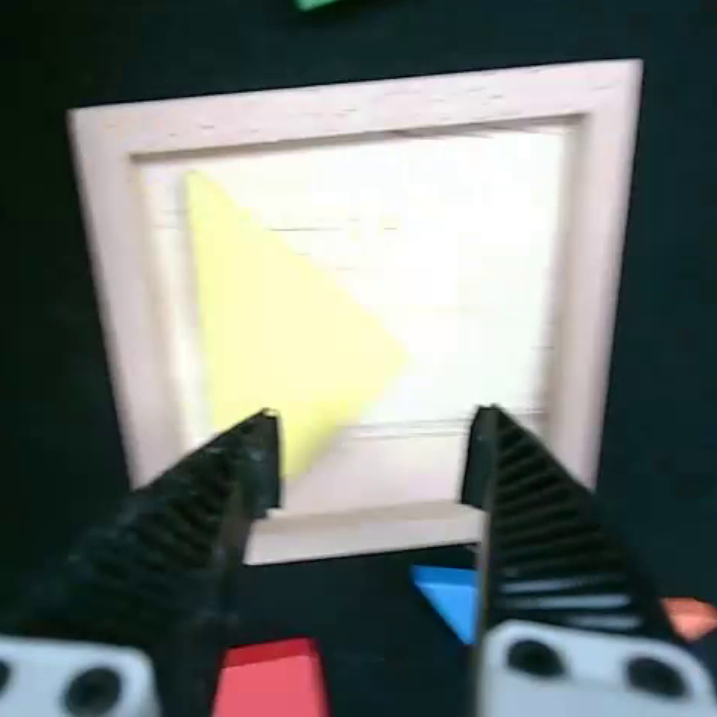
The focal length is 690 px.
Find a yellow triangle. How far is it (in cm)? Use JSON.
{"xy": [293, 345], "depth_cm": 17.8}
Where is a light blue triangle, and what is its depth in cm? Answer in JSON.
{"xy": [448, 588], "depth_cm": 20.4}
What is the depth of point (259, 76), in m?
0.15
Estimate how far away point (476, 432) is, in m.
0.12
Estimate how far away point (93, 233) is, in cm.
16.0
